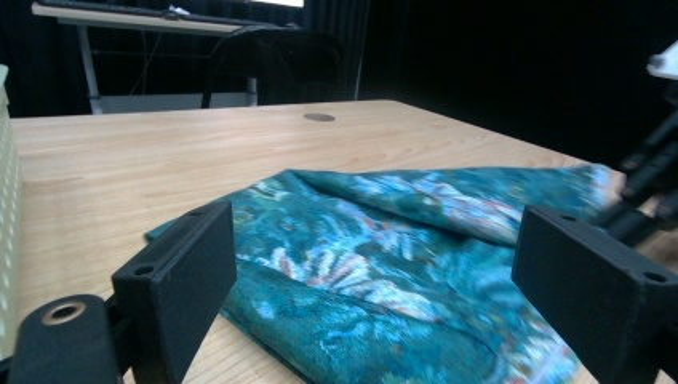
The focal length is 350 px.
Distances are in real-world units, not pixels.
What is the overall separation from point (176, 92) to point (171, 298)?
217.9 centimetres

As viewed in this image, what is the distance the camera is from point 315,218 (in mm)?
245

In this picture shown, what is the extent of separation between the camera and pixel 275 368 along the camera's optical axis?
0.481ft

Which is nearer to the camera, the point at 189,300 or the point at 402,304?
the point at 189,300

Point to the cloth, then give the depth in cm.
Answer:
(384, 272), 20.2 cm

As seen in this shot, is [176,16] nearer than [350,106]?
No

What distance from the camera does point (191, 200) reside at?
266mm

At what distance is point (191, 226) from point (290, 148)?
1.064 ft

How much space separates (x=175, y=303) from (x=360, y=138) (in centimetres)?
41.3

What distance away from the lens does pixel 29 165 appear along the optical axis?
28.8 centimetres

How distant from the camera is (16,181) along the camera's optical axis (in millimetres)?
225

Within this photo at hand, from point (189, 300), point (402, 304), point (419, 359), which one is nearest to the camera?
point (189, 300)

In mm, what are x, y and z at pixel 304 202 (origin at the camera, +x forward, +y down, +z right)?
(259, 7, -26)

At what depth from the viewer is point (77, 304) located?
58 mm

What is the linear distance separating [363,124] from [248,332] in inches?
16.52

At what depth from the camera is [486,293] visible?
0.194m

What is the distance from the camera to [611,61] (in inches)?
29.42

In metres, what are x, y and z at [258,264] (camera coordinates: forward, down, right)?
(0.184, 0.038, -0.043)
